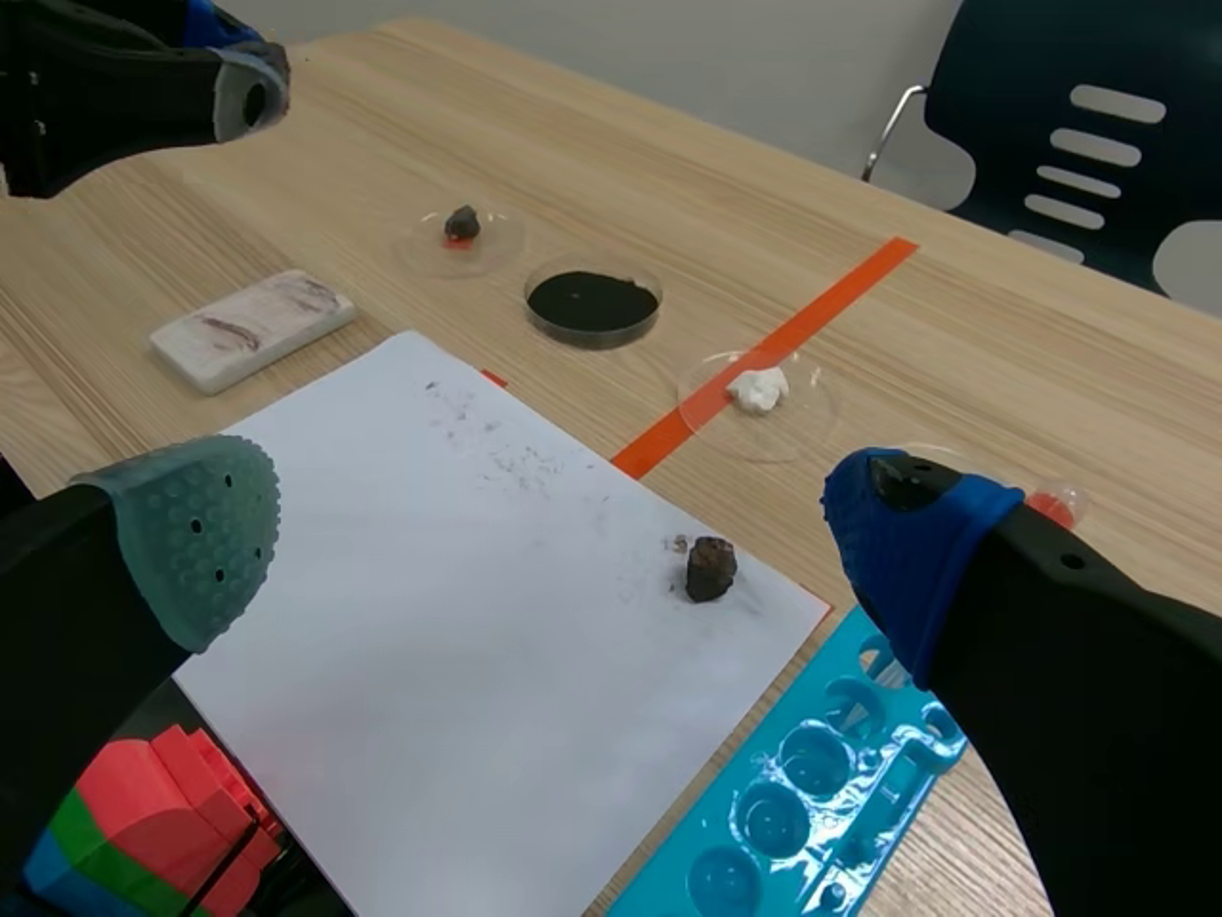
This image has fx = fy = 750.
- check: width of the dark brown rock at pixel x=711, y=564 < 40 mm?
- Yes.
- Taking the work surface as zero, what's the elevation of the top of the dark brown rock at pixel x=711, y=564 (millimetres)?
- About 20 mm.
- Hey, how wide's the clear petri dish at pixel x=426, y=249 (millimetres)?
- About 88 mm.
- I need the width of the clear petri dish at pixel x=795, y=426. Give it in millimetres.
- About 90 mm.
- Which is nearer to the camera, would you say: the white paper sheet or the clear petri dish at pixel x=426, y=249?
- The white paper sheet.
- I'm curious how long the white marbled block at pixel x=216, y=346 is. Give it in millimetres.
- About 102 mm.
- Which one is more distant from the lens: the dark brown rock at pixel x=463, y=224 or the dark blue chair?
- The dark blue chair.
